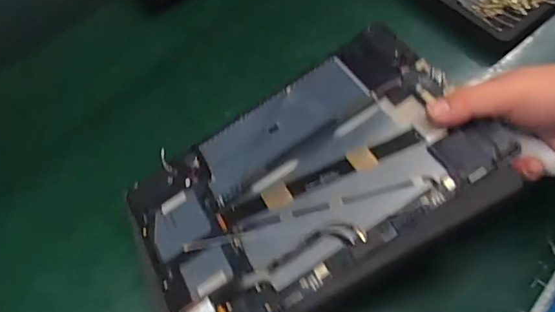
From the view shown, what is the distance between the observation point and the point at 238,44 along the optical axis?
460 mm

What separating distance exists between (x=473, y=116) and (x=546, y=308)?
0.161 metres

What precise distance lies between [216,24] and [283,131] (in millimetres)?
183

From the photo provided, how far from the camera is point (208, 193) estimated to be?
1.092 feet

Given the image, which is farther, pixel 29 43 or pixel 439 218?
pixel 29 43

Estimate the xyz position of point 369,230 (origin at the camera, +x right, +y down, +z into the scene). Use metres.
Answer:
(0.056, 0.046, 0.284)

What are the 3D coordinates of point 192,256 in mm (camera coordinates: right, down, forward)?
(-58, 68, 313)

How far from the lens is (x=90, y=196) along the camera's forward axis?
0.392m

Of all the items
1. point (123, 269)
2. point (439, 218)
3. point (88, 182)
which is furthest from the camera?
point (88, 182)

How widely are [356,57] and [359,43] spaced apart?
0.014m

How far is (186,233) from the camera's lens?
1.062 feet

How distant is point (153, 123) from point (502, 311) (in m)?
0.318

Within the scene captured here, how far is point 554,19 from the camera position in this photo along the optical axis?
18.64 inches

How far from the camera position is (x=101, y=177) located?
1.307 ft

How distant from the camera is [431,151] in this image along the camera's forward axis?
296 mm

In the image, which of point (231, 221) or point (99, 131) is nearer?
point (231, 221)

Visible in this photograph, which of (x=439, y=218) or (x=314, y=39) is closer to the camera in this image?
(x=439, y=218)

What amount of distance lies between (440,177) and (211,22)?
0.288 meters

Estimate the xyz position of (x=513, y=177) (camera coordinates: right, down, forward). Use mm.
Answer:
(142, 12, 278)

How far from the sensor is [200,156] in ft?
1.160

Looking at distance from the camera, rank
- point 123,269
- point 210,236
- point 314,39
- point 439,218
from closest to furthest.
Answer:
point 439,218 → point 210,236 → point 123,269 → point 314,39

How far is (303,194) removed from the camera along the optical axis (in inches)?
12.25

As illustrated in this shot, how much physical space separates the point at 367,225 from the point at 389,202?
21 mm
